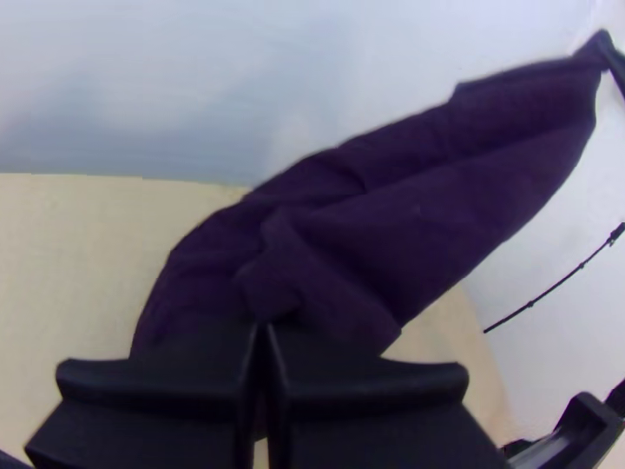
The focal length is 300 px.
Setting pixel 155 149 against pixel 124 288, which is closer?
pixel 124 288

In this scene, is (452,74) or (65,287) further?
(452,74)

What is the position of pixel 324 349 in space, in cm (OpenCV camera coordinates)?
(0.3, 2.6, 6.5)

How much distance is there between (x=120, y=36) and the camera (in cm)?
31.6

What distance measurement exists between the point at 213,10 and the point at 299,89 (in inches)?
9.15

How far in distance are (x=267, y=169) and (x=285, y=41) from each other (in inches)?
12.32

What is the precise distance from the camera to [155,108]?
0.449 metres

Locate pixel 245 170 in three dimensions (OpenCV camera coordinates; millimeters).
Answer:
(-151, -147, 663)

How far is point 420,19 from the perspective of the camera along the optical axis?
0.472m

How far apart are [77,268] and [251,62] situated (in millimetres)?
430

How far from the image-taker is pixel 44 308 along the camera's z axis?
0.231 metres

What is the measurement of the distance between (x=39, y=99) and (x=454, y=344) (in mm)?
962

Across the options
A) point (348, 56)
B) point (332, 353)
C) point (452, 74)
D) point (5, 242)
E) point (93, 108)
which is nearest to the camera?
point (332, 353)

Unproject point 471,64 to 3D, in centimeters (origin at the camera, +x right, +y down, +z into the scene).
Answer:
(43.5, -43.1, 60.7)

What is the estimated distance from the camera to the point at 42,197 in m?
0.298

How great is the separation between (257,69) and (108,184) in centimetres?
32.3

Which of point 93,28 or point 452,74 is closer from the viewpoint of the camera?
point 93,28

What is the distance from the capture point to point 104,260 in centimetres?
31.1

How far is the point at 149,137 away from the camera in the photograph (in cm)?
49.0

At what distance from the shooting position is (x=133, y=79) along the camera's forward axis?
1.265ft

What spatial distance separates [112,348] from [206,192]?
0.982 feet

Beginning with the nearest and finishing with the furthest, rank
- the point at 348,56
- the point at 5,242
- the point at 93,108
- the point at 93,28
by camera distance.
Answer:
the point at 5,242 → the point at 93,28 → the point at 93,108 → the point at 348,56

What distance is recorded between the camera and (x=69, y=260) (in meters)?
0.281
